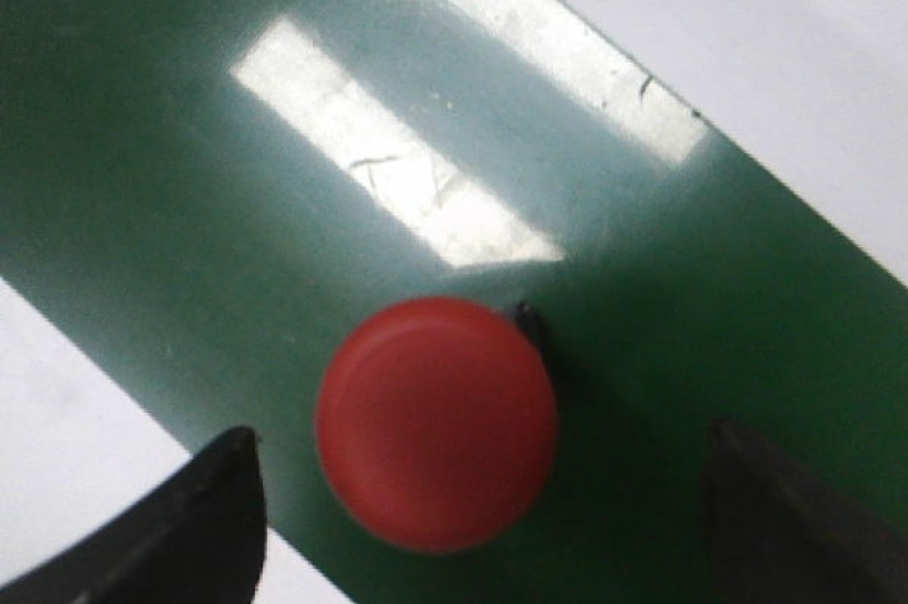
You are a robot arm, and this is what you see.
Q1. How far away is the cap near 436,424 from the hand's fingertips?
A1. 0.7 inches from the fingertips.

